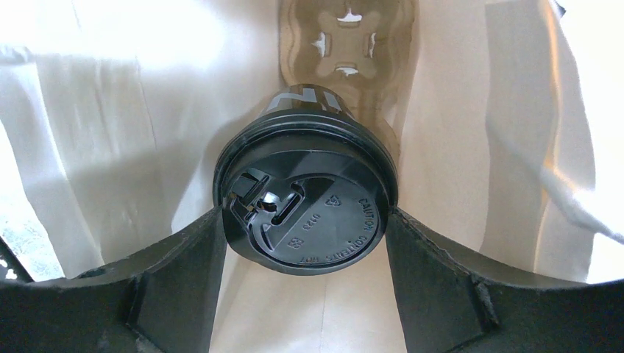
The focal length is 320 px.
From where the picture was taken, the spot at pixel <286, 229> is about 0.145 meters away.
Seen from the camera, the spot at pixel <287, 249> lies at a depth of 0.150 meters.
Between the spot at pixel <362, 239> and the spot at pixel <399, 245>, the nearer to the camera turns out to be the spot at pixel <399, 245>.
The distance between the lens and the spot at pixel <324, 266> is 0.157 meters.
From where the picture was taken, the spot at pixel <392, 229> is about 0.135 meters away.
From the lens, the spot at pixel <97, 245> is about 0.268 meters away.
